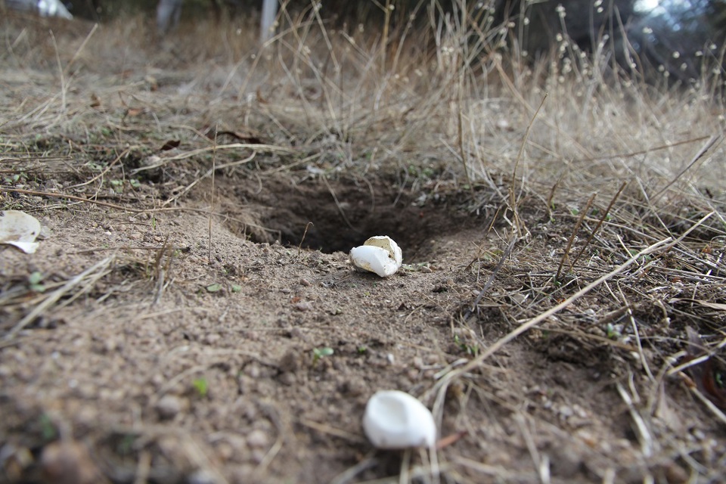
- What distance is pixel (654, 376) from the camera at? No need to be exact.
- 24 centimeters
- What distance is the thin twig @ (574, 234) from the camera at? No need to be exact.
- 29 centimeters
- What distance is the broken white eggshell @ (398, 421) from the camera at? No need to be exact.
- 20 centimeters
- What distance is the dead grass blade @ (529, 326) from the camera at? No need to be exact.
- 26 centimeters
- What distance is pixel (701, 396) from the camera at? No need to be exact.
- 24 centimeters
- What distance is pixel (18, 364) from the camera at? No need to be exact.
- 20 centimeters
